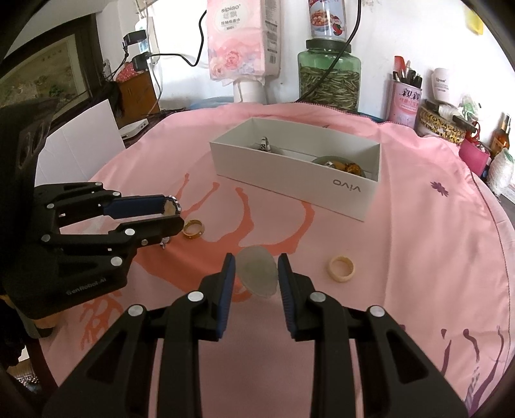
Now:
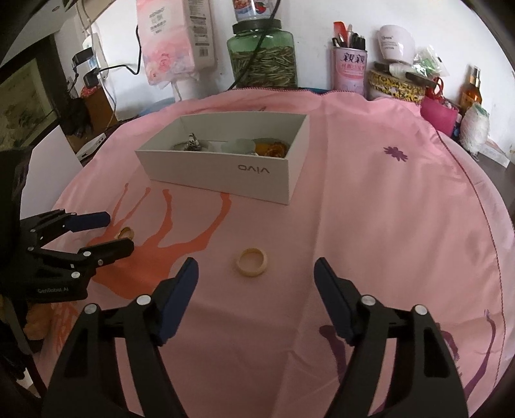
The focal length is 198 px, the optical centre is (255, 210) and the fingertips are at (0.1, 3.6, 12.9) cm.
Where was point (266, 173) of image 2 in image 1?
[357, 191]
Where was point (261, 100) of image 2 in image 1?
[328, 118]
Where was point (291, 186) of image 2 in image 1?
[369, 205]
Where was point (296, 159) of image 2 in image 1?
[375, 182]
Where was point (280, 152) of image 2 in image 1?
[357, 173]
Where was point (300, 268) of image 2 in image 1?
[380, 278]
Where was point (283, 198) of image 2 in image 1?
[361, 216]
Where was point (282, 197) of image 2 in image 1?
[360, 214]
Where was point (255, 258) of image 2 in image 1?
[343, 266]
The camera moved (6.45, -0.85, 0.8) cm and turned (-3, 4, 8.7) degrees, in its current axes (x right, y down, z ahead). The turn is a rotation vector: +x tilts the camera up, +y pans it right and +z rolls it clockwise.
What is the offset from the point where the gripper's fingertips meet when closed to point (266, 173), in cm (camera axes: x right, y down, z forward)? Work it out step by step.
Same point in image 1: (357, 191)
Lens distortion: too large to triangulate
Estimated depth ≈ 15.1 cm
Right of the camera = (x - centre x) × depth / focal length = (266 - 255) × 15.1 / 198 = 0.8 cm
Down from the camera = (y - centre y) × depth / focal length = (173 - 210) × 15.1 / 198 = -2.8 cm
Offset = (right, down, depth) - fingertips = (0.8, -2.8, 15.1) - (0.1, 3.6, 12.9) = (0.7, -6.4, 2.2) cm
Between the fingers? no
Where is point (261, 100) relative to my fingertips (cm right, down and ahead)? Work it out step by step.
Same point in image 1: (328, 118)
Lens distortion: too large to triangulate
Estimated depth ≈ 28.2 cm
Right of the camera ≈ 1.0 cm
Down from the camera ≈ -17.8 cm
Offset = (right, down, depth) - fingertips = (1.0, -17.8, 28.2) - (0.1, 3.6, 12.9) = (0.9, -21.4, 15.3) cm
Between the fingers? no
